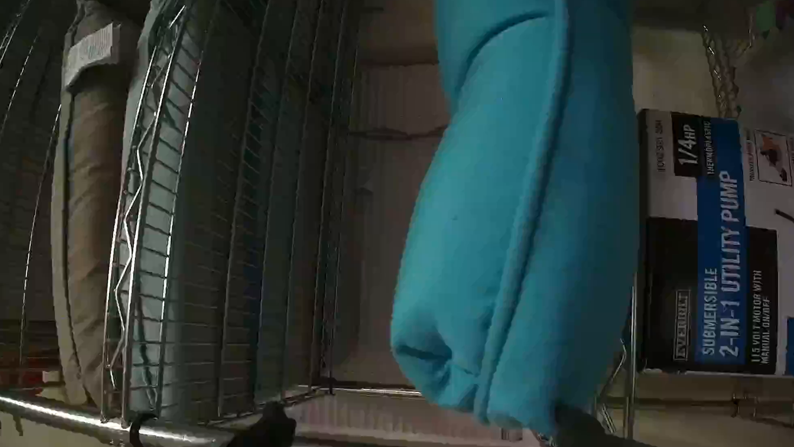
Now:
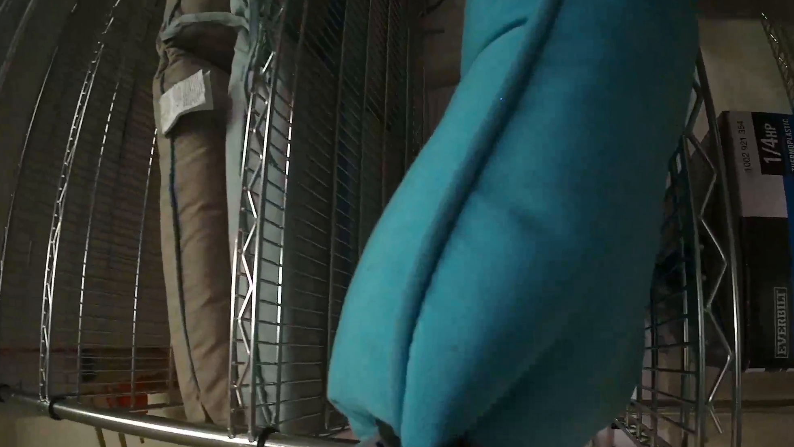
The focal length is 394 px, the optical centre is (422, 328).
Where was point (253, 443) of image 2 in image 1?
[126, 429]
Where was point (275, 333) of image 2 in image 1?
[159, 309]
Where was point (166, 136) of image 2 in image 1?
[68, 90]
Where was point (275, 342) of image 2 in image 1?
[159, 319]
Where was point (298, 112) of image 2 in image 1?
[206, 71]
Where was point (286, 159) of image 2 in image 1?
[186, 119]
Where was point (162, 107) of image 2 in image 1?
[69, 60]
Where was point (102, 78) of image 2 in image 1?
[23, 32]
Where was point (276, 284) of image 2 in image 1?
[164, 255]
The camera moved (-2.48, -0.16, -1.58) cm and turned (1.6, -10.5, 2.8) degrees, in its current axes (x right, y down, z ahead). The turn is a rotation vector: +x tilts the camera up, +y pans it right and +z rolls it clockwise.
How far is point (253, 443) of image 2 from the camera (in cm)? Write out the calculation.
Same point in image 1: (126, 429)
Lens distortion: too large to triangulate
Depth ≈ 32.7 cm
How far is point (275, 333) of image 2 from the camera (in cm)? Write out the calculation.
Same point in image 1: (159, 309)
Lens distortion: too large to triangulate
Depth ≈ 39.7 cm
